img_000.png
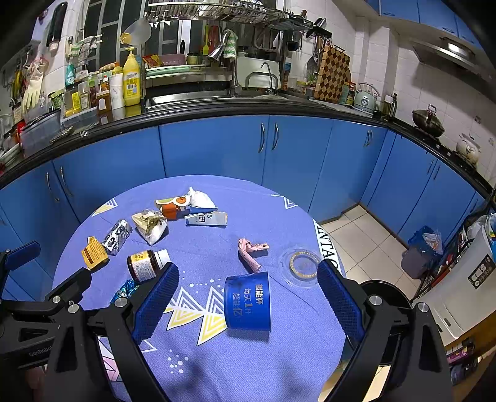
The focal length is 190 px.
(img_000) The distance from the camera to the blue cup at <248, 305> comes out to 0.18 m.
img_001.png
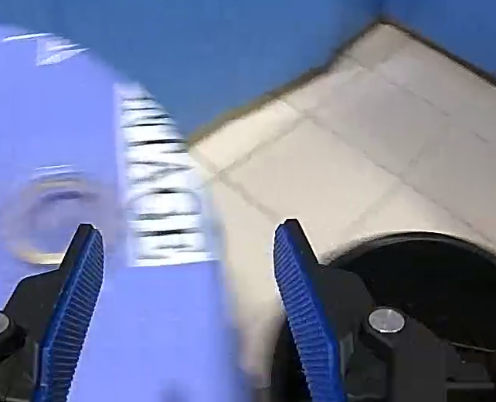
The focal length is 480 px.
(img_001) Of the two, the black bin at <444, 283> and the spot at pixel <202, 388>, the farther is the black bin at <444, 283>.
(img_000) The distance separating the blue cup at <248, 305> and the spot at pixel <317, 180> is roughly 0.90 m.
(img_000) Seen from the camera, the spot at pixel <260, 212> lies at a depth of 0.41 m.
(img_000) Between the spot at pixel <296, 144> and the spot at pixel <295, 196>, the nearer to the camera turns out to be the spot at pixel <296, 144>.
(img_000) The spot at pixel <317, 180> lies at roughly 0.96 m from the camera.
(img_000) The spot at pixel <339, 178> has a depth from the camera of 1.04 m.
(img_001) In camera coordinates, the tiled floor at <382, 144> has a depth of 1.12 m.
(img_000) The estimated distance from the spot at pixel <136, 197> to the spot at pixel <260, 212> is 0.31 m.
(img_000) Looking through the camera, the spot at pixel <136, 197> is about 0.42 m away.
